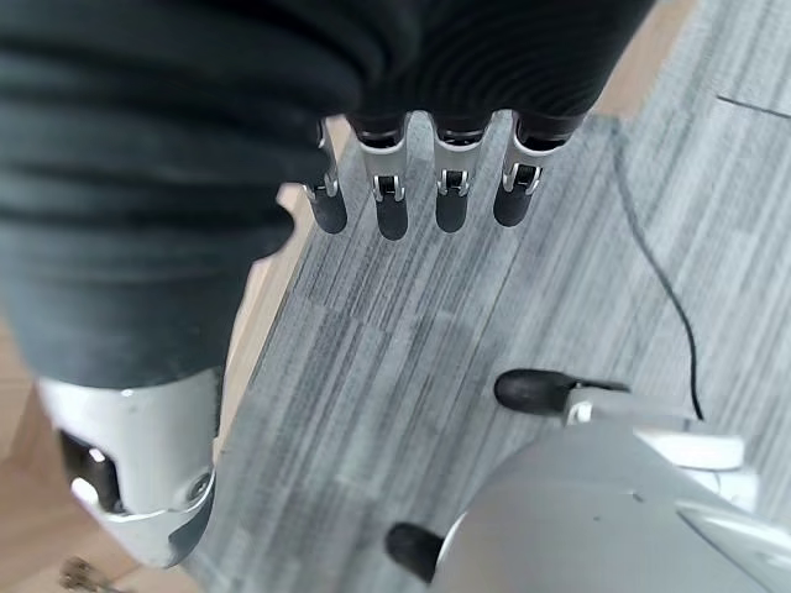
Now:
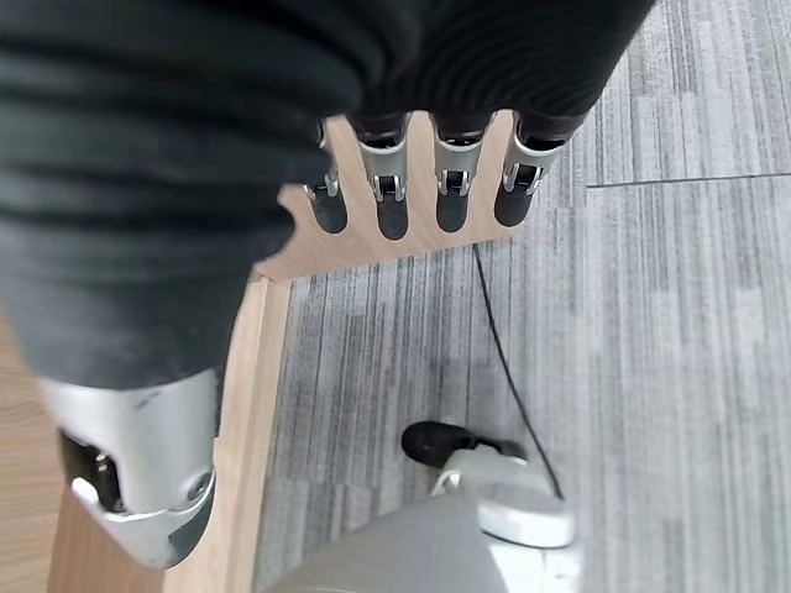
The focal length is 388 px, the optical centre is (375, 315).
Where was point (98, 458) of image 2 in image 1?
on the gripper
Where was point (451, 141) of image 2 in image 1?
on the gripper
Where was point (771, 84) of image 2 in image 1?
out of view
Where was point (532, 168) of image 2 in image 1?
on the gripper
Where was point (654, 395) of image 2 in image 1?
[689, 327]
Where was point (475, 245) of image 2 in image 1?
hidden
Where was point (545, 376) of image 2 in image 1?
[590, 278]
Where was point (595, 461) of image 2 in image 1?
[604, 368]
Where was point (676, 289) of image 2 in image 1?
[760, 234]
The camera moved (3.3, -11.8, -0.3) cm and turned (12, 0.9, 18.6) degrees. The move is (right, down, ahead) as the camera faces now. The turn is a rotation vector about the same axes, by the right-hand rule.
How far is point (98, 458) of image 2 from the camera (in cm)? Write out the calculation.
Match in image 1: it moves with the camera, so can't triangulate
Depth by eye: about 7.1 cm
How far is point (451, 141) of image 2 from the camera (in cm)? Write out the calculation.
Match in image 1: it moves with the camera, so can't triangulate
Depth by eye: about 12.3 cm
